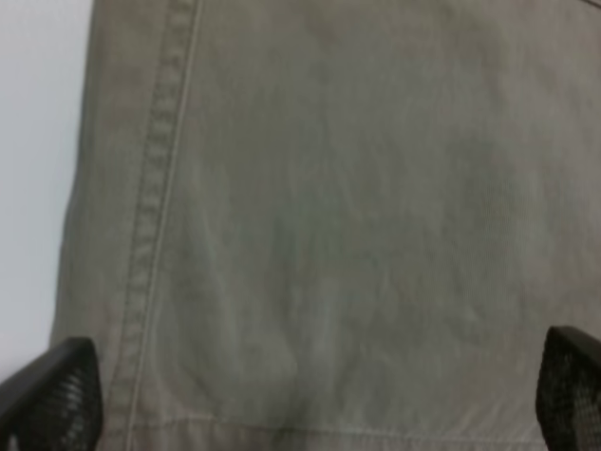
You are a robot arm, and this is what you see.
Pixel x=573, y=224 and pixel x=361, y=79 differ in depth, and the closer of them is pixel x=361, y=79.
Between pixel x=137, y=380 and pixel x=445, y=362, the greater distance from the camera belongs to pixel x=445, y=362.
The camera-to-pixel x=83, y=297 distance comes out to 14.9 cm.
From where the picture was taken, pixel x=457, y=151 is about 18.5 cm away.
